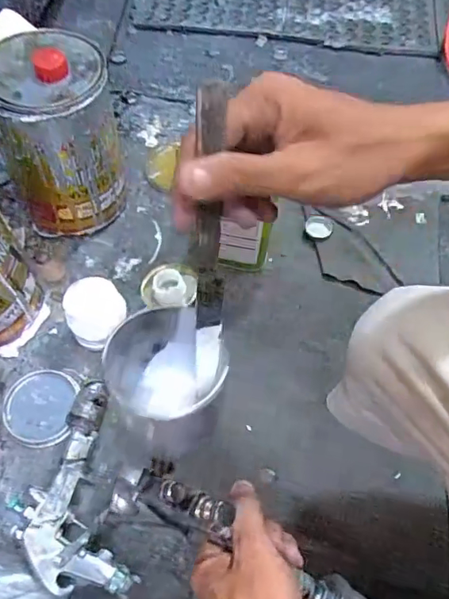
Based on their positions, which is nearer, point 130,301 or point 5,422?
point 5,422

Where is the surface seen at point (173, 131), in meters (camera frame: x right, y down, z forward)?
(-0.088, -0.289, 0.900)

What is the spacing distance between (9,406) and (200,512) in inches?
16.07

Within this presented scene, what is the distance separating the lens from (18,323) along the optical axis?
67.6cm

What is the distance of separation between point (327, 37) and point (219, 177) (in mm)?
916

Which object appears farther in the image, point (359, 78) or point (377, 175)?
point (359, 78)

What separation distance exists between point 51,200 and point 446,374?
0.565 meters

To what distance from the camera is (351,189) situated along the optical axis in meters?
0.275

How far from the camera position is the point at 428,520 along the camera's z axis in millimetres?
585

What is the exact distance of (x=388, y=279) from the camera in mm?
756

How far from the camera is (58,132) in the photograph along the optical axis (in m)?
0.637

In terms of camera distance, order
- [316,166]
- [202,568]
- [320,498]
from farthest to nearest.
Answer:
[320,498], [202,568], [316,166]

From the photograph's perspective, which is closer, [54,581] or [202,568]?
[202,568]

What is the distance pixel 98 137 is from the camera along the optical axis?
2.215ft

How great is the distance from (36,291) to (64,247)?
0.099m

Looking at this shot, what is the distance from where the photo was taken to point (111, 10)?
1027 mm

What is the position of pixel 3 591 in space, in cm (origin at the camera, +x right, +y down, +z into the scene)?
(-20.8, 27.5, 47.8)

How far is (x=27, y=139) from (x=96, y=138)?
0.279ft

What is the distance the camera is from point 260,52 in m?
1.016

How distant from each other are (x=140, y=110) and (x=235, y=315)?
45.7 cm

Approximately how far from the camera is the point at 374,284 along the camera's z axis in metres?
0.751

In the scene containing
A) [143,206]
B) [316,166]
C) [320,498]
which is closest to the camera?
[316,166]

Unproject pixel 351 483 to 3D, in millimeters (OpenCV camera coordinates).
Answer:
(151, 220, 617)
